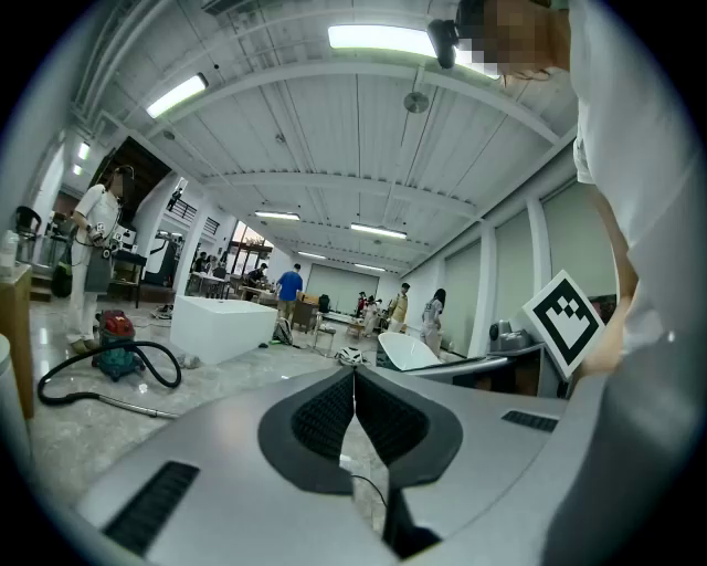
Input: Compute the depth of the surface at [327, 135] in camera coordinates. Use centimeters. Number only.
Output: 170.7
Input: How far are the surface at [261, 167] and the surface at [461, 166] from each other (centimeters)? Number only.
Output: 319.8
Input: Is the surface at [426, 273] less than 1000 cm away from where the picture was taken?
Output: Yes.
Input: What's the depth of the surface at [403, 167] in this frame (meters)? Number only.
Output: 2.008
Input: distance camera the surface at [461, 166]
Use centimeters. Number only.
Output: 168.0
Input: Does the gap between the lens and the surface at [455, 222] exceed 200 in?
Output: No.
